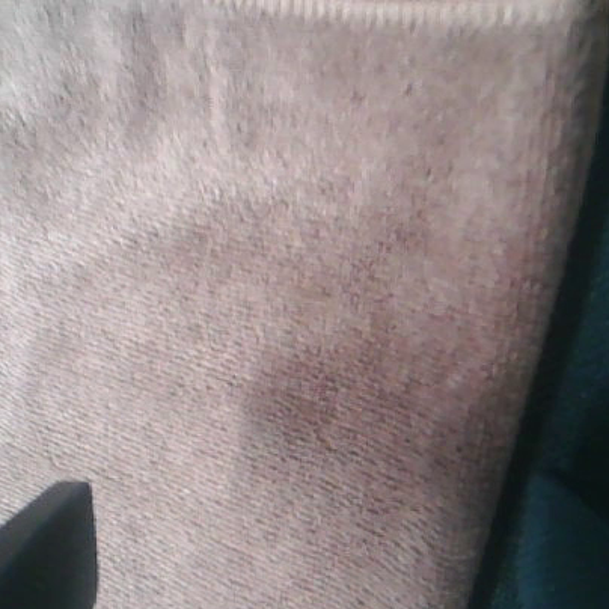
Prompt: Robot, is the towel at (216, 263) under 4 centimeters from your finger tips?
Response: no

